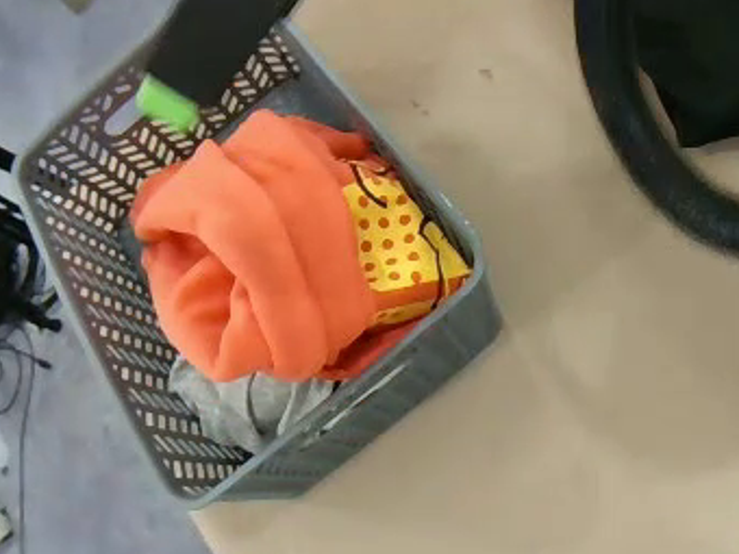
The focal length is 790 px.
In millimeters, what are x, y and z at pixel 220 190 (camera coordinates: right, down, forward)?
(-79, -46, 409)

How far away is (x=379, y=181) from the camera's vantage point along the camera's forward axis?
1.446 ft

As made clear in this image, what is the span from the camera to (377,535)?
502mm

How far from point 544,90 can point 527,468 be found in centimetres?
27.5

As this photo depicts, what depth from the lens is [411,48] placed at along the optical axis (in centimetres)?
61.0

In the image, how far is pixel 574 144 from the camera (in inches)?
21.28

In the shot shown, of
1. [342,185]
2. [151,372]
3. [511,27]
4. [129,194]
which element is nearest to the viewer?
[342,185]

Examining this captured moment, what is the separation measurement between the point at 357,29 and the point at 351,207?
265mm

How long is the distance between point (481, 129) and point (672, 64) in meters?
0.149

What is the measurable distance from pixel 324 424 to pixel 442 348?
82 mm

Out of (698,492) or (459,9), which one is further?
(459,9)

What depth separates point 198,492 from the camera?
0.441m

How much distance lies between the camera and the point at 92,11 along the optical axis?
82.68 inches

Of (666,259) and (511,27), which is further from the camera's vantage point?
(511,27)

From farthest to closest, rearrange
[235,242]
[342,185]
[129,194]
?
[129,194], [342,185], [235,242]

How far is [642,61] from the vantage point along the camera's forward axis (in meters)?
0.498

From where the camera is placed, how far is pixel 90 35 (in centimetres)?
206.8

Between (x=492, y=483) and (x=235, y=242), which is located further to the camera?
(x=492, y=483)

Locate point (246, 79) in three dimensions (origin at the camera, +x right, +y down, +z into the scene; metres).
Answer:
(-0.100, -0.157, 0.608)

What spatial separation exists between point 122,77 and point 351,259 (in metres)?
0.265

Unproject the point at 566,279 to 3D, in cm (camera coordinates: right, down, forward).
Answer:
(13.1, 0.1, 51.3)

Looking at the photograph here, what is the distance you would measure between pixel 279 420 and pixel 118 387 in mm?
101

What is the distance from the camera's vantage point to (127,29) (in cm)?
202.2
